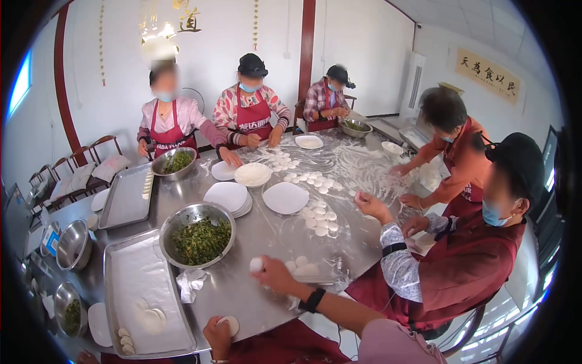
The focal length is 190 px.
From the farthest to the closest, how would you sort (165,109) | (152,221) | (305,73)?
(305,73)
(165,109)
(152,221)

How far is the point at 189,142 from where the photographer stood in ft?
3.79

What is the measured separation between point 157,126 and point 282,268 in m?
1.11

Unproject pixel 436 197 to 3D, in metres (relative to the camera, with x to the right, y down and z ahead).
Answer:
(0.751, 0.113, 0.702)

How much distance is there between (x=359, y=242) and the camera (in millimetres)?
663

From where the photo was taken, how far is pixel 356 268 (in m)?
0.57

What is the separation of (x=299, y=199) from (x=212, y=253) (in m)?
0.43

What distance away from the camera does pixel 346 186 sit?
92.8 centimetres

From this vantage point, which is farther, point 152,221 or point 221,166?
point 221,166

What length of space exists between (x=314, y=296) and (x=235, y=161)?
30.74 inches

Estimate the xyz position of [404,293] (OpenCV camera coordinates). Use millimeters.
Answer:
(290, 291, 315)

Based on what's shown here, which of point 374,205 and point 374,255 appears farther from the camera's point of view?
point 374,255

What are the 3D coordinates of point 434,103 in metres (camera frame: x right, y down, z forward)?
(0.623, -0.298, 0.555)

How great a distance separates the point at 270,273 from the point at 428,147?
112.0 cm

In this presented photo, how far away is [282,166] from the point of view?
40.39 inches

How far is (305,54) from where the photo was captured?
247.2 centimetres

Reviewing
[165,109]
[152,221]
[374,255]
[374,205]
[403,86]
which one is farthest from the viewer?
[403,86]

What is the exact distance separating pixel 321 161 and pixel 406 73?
23.315ft

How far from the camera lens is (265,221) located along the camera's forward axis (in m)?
0.73

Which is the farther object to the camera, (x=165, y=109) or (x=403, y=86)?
(x=403, y=86)

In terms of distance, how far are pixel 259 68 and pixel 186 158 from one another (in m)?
0.71

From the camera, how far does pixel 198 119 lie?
3.436 feet

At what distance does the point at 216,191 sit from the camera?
2.518ft
